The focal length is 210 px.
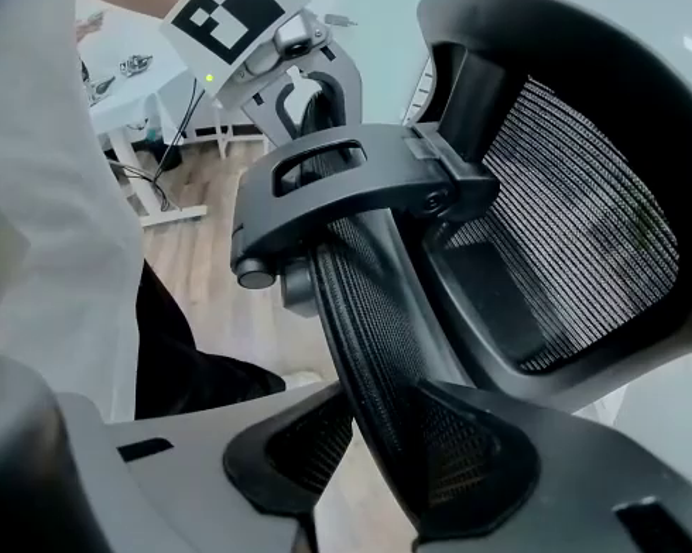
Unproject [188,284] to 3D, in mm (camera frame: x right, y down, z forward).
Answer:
(-718, 38, 888)

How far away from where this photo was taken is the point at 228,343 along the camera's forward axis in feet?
2.67

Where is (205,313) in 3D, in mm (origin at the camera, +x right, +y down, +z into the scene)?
(-599, 158, 846)

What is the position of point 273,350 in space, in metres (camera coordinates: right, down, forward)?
(-0.295, 0.294, 0.830)

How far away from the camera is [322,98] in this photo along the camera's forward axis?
16.8cm

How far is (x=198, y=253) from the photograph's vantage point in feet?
3.16

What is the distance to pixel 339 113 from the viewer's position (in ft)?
0.57

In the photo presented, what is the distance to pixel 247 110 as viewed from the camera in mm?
153

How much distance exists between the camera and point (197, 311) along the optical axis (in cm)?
84.3

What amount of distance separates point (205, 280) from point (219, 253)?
14.8 cm

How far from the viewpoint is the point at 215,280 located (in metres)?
0.92

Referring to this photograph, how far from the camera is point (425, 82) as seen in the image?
4.155ft

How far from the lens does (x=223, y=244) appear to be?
3.307 feet
